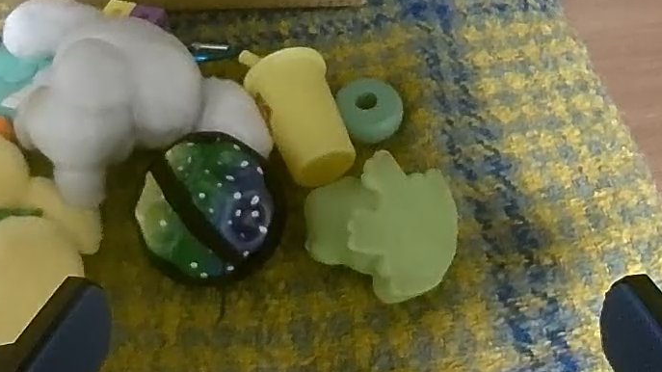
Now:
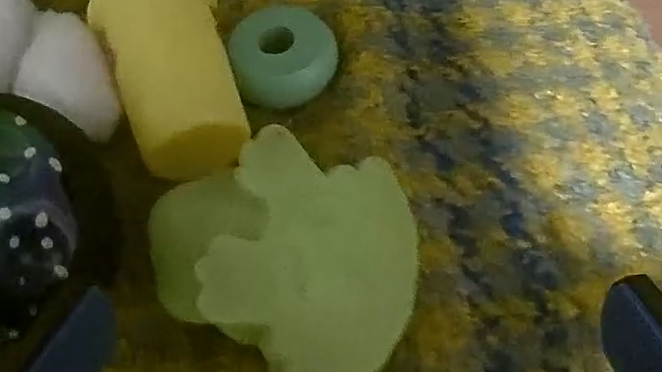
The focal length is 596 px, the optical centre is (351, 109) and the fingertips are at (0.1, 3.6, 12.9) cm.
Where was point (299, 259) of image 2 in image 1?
[397, 224]
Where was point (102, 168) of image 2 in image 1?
[278, 175]
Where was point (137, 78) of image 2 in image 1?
[286, 124]
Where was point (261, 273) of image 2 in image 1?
[379, 229]
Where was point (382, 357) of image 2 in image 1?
[436, 281]
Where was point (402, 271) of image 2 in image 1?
[449, 235]
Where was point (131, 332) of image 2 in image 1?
[286, 277]
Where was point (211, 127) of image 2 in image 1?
[336, 154]
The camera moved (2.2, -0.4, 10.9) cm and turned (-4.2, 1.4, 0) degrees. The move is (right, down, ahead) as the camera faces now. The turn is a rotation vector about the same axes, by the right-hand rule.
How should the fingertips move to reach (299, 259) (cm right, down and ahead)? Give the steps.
In image 1: (397, 224)
Lens distortion: small
Without the rotation = (397, 224) rotated by (4.2, -1.4, 0) degrees = (382, 179)
Parallax in x = 382 - 299 = 83 px
Pixels from centre = 382 - 351 = 31 px
Depth = (focal length × move right - pixels from centre × move ahead) / parallax = (596 × 2.2 - 31 × 10.9) / 83 = (1311.2 - 337.9) / 83 = 973.3 / 83 = 11.7 cm
Right of the camera = (x - centre x) × depth / focal length = (299 - 351) × 11.7 / 596 = -1.0 cm
Down from the camera = (y - centre y) × depth / focal length = (259 - 109) × 11.7 / 596 = 2.9 cm
From the fingertips = (right, down, depth) - fingertips = (-1.0, 2.9, 11.7) - (0.1, 3.6, 12.9) = (-1.1, -0.7, -1.2) cm
Between the fingers? yes
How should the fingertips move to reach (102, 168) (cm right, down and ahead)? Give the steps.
In image 1: (278, 175)
Lens distortion: too large to triangulate
Depth by eye ≈ 12.9 cm
Right of the camera ≈ -5.8 cm
Down from the camera ≈ 1.3 cm
From the fingertips = (right, down, depth) - fingertips = (-5.8, 1.3, 12.9) - (0.1, 3.6, 12.9) = (-5.9, -2.3, 0.0) cm
Between the fingers? no
